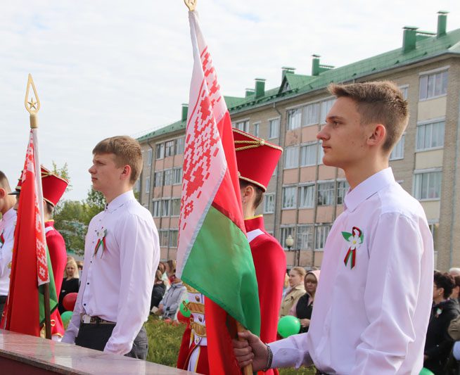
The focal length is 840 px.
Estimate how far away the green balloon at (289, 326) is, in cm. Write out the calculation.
Edges: (277, 326), (300, 326)
Real size ≈ 30.5 cm
Size in pixels = 300 − 277 = 23 px
Distance from the camera = focal length × real size ÷ size in pixels = 840 × 30.5 ÷ 23 = 1113.9 cm
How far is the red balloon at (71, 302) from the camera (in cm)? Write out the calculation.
Edges: (71, 292), (67, 310)
Real size ≈ 16.4 cm
Size in pixels = √((71 − 67)² + (310 − 292)²) = 18 px
Distance from the camera = focal length × real size ÷ size in pixels = 840 × 16.4 ÷ 18 = 765.3 cm
